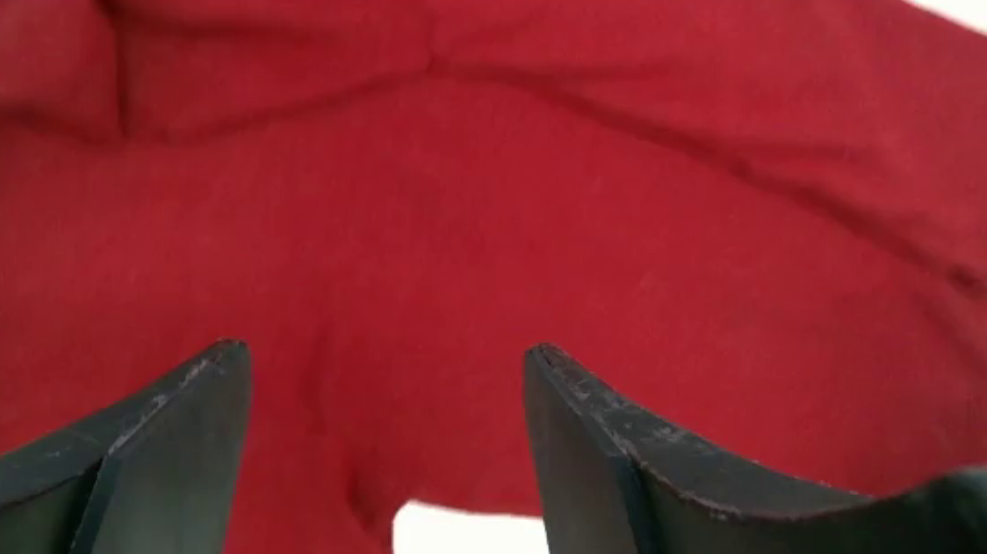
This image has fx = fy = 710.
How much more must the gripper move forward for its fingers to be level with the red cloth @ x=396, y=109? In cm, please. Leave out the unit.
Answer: 19.2
